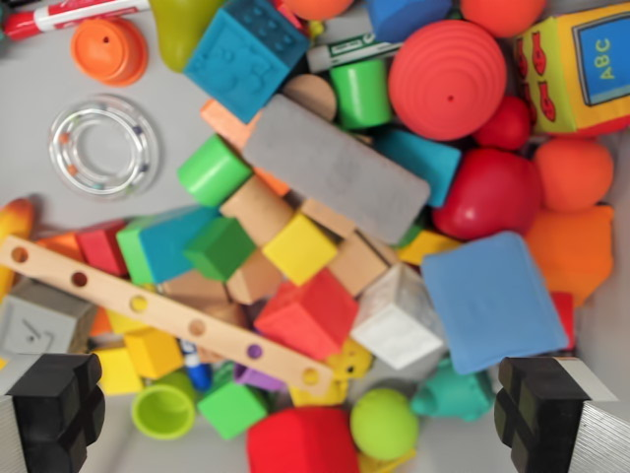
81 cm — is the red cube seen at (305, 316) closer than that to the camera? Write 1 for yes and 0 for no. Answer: 1
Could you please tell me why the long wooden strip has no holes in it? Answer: The long wooden strip actually does have holes, in a row along its length.
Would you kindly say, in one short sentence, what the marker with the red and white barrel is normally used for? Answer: It is normally used for writing or drawing.
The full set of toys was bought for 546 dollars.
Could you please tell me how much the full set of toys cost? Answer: 546 dollars
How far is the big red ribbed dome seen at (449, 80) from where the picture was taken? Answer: Around 33.0 cm.
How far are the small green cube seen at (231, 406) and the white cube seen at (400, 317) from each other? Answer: Roughly 17.9 cm in a straight line.
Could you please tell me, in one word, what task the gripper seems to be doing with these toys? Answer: Picking
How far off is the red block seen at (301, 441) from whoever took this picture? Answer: 42.4 cm from the camera.
